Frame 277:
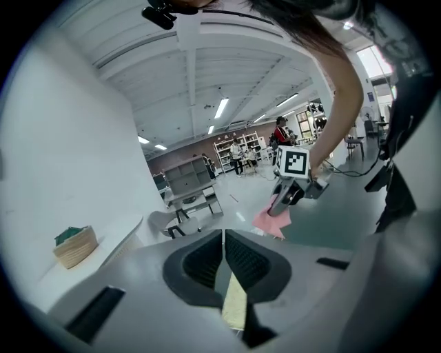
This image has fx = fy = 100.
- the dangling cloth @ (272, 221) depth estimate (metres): 0.28
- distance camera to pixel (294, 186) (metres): 0.23
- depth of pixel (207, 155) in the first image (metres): 4.30
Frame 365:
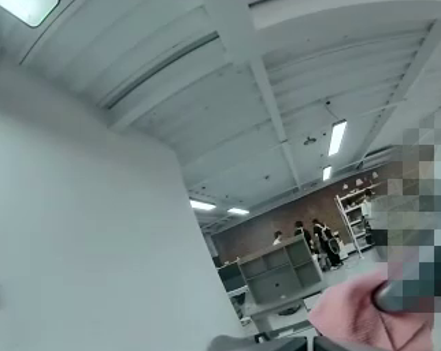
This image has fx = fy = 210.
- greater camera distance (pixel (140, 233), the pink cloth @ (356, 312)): pixel (140, 233)
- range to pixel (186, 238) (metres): 2.08
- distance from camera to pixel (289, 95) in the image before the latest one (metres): 2.97
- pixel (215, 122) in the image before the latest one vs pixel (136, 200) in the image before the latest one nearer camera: pixel (136, 200) in the image before the latest one
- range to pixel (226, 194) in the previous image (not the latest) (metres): 3.08
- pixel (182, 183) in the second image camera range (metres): 2.59
